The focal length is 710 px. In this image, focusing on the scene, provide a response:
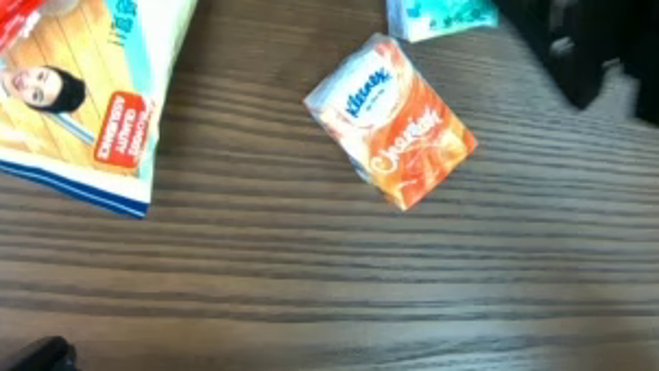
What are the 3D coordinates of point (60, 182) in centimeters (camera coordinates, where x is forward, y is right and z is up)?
(28.8, -10.1, 0.2)

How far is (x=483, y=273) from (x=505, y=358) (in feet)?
0.20

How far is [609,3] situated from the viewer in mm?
221

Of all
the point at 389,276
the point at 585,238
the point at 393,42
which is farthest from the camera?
the point at 585,238

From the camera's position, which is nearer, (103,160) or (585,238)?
(103,160)

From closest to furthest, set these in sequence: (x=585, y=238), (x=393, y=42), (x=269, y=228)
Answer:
(x=393, y=42) < (x=269, y=228) < (x=585, y=238)

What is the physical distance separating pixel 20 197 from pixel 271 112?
11.1 cm

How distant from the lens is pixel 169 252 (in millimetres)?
347

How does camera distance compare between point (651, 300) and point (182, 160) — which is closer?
point (182, 160)

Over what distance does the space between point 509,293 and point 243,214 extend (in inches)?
6.66

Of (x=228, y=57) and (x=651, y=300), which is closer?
(x=228, y=57)

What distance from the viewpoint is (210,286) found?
0.36 meters

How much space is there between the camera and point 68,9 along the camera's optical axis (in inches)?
10.43

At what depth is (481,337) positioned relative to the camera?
419 mm

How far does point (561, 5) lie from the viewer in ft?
0.83

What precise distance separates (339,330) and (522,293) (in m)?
0.12

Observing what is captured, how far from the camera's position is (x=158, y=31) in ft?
0.92

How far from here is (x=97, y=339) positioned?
0.35 metres

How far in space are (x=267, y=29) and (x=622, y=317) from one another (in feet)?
0.99

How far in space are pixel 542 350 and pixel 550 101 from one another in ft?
0.52

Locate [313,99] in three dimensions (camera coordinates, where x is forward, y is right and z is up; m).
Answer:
(0.336, -0.007, 0.041)

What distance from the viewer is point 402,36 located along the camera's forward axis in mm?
330

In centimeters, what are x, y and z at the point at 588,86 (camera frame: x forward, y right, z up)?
(25.0, 9.6, 3.7)
